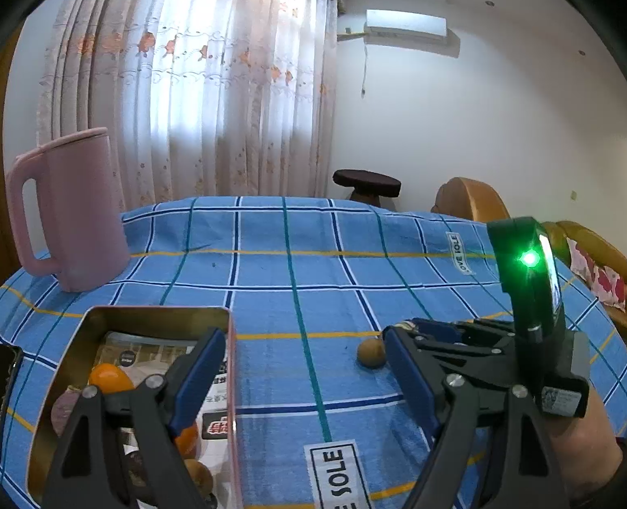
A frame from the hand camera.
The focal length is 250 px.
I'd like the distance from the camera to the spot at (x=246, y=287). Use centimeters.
Approximately 29.4 centimeters.

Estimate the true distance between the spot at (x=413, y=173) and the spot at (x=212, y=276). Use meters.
It comes to 2.447 meters.

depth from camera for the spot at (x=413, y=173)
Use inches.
The camera is 90.1 inches from the spot at (x=413, y=173).

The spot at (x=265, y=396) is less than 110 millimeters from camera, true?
no

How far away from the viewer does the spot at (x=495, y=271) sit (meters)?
It's roughly 0.401 meters from the lens.

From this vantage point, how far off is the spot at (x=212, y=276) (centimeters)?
Approximately 30.6 centimeters.

